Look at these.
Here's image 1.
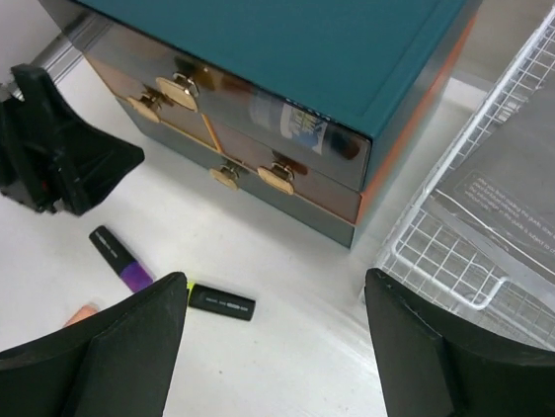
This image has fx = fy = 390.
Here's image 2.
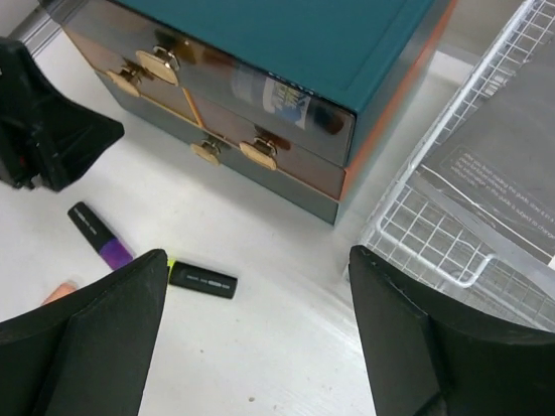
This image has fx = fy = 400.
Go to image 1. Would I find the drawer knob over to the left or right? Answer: left
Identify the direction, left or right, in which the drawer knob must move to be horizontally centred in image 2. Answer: right
